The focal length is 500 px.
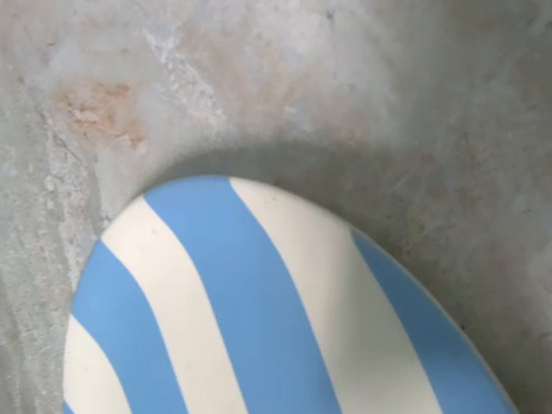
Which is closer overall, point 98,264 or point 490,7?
point 490,7

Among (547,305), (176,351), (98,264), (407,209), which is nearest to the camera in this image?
(547,305)

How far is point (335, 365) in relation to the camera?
0.380 feet

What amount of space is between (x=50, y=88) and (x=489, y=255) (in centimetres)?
17.7

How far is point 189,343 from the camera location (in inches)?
6.17

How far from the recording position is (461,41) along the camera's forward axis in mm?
97

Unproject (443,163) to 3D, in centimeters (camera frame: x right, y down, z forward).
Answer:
(3.4, -0.9, 10.1)

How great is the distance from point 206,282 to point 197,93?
0.161 feet

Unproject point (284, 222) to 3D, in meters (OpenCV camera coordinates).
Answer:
(0.003, 0.004, 0.122)

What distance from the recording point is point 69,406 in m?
0.21

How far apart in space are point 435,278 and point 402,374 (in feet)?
0.07

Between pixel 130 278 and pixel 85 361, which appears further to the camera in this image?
pixel 85 361

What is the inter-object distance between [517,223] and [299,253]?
0.05 m

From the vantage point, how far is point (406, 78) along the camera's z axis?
4.20 inches

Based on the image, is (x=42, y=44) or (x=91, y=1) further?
(x=42, y=44)

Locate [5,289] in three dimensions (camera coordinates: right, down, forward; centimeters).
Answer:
(-11.8, 3.8, 26.7)

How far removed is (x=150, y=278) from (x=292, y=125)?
67 millimetres

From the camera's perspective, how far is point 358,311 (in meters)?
0.11

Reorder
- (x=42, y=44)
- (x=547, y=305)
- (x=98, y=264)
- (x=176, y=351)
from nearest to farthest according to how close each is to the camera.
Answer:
1. (x=547, y=305)
2. (x=176, y=351)
3. (x=98, y=264)
4. (x=42, y=44)

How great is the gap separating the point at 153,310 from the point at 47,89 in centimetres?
9.5

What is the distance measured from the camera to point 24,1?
225mm

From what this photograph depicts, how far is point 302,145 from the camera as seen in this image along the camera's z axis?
129 millimetres

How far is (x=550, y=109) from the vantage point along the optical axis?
84 millimetres
